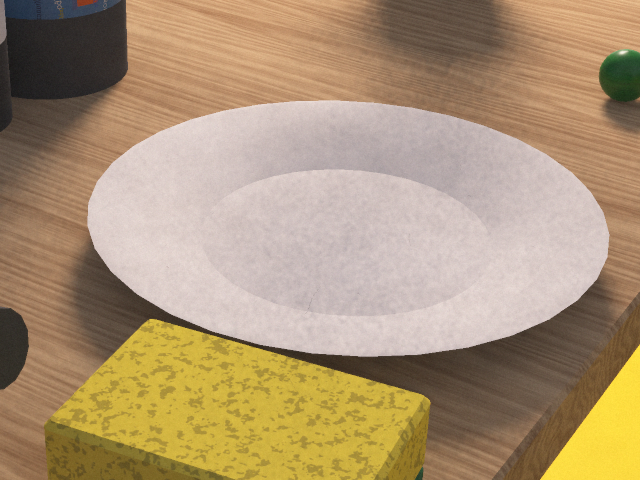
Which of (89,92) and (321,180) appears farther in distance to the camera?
(89,92)

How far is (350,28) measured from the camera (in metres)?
0.741

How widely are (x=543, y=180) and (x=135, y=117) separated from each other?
19.3 cm

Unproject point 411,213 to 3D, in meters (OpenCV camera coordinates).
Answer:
(0.037, -0.011, 0.555)

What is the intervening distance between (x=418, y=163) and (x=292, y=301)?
119 millimetres

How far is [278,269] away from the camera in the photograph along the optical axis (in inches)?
20.21

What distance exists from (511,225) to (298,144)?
0.105 metres

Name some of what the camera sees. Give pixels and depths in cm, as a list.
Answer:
- plate [348, 228]: 54.3 cm

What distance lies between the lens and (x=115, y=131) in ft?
2.030

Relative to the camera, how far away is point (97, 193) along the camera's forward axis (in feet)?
1.746

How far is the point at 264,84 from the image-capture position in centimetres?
67.1

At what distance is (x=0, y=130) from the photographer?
0.613m

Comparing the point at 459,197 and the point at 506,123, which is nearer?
the point at 459,197

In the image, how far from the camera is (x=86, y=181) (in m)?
0.576

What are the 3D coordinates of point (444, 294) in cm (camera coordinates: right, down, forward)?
(4.6, 2.0, 50.3)

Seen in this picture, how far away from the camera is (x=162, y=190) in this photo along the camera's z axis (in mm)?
548

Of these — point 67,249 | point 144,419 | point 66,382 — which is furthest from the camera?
point 67,249

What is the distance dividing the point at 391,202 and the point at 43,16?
0.619ft
